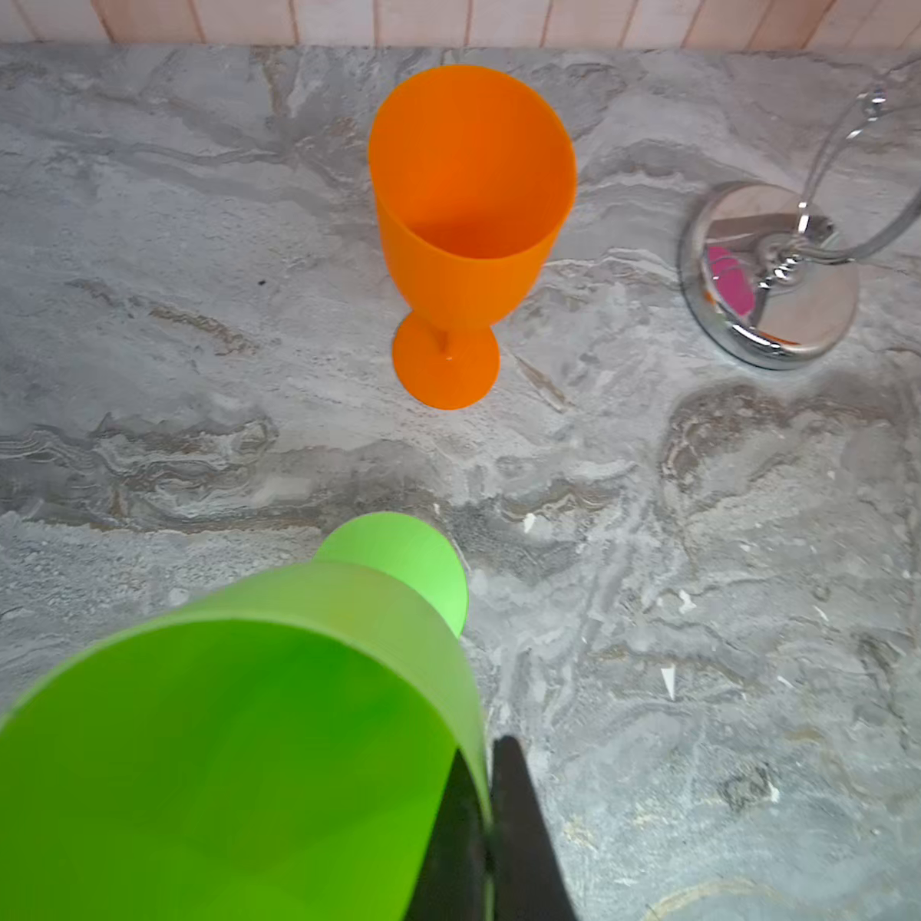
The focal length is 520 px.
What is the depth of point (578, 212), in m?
0.407
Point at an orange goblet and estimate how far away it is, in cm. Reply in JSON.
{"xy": [473, 167], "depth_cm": 24.4}
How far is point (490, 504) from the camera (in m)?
0.343
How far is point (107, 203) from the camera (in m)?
0.347
